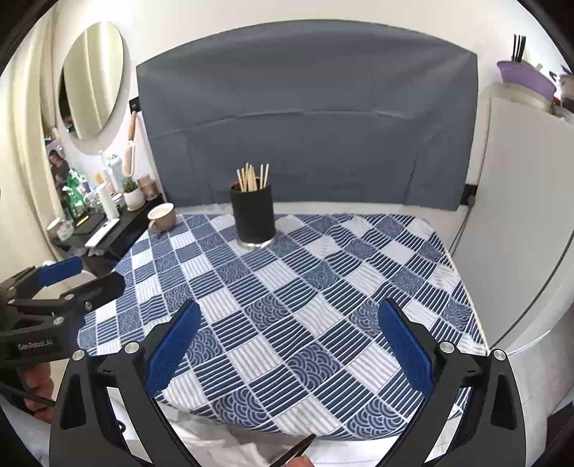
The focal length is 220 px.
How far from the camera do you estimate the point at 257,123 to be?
60.1 centimetres

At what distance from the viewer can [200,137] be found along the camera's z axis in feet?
2.11

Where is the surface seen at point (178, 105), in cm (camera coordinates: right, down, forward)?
(-35.9, -44.5, 57.6)

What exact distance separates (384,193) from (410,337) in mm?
696

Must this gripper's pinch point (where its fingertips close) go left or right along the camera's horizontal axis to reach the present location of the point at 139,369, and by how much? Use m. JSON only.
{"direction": "left", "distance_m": 0.054}

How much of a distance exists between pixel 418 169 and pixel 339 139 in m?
0.28

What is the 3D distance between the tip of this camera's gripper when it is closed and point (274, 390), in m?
0.26

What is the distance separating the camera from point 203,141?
651mm

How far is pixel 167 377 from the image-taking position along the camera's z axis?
2.69 inches

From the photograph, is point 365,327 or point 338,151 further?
point 338,151

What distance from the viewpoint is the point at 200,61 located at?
1.577ft

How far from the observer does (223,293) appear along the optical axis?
0.46 metres

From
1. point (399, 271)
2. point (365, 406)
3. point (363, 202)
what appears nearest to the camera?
point (365, 406)

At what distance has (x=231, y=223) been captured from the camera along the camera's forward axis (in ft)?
2.26

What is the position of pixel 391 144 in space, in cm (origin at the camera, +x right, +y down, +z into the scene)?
(32.6, -29.0, 57.9)

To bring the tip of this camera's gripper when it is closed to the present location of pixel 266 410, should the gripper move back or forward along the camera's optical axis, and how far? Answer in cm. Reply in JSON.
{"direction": "forward", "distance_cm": 13.1}

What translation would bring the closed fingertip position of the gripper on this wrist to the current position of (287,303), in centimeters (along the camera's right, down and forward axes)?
(0.3, 9.3, 30.6)

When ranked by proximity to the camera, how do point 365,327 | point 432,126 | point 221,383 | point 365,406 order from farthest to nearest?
1. point 432,126
2. point 365,327
3. point 221,383
4. point 365,406

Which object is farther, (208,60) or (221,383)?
(208,60)

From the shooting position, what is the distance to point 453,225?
70.1 centimetres

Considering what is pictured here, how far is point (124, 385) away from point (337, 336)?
1.223 ft

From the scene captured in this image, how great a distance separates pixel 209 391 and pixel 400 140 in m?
0.78

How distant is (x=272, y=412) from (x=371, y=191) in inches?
26.61

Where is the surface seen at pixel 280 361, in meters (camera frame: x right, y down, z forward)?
(-0.009, 0.207, 0.332)

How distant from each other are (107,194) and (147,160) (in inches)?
8.38

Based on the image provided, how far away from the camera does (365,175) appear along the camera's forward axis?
65.6cm
